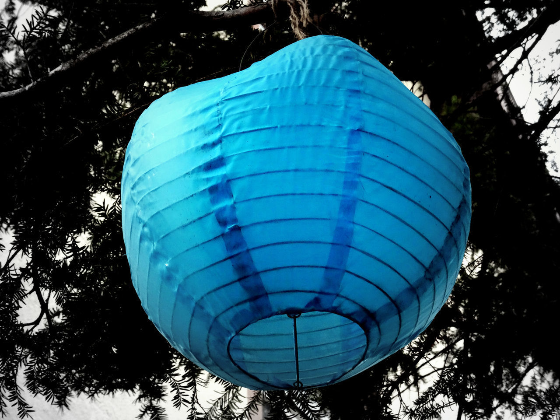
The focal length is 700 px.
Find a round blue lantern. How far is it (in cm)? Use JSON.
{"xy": [293, 217], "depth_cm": 54.9}
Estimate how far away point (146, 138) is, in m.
0.615
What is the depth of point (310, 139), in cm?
55.4
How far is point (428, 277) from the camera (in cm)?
61.1
